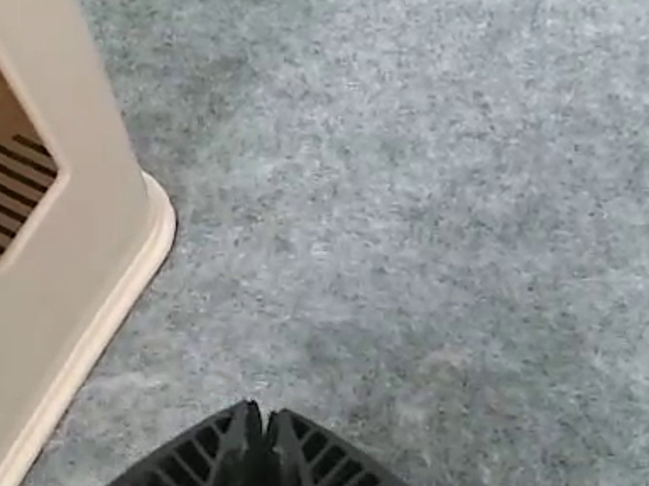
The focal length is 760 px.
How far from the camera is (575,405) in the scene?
0.179 metres

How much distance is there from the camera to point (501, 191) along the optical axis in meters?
0.204

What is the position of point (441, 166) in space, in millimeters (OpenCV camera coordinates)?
(32, -21, 207)

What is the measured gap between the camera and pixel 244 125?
0.698 feet

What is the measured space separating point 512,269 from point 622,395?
40 millimetres

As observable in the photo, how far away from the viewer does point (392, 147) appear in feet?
0.687

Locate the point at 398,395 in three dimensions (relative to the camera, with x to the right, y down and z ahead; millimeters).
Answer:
(18, 37, 180)

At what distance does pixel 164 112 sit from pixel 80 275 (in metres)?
0.067

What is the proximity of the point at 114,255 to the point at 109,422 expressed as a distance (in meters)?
0.040

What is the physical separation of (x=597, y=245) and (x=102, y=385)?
5.08 inches

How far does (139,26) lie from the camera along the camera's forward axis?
8.98 inches

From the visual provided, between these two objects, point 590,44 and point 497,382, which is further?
point 590,44

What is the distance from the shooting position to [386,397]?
0.589ft

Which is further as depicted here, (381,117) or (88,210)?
(381,117)

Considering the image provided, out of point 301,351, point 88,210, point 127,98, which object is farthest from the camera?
point 127,98

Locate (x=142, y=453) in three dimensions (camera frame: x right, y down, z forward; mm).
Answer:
(-42, 49, 175)

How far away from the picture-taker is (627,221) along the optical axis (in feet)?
0.654

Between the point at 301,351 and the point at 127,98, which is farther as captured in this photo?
the point at 127,98

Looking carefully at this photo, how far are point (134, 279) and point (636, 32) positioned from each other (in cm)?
15.7

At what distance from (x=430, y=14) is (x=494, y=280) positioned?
85 mm

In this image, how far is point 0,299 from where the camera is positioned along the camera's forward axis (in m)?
0.138

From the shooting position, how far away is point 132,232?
0.182 m

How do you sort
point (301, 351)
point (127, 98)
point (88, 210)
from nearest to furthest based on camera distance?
point (88, 210) → point (301, 351) → point (127, 98)
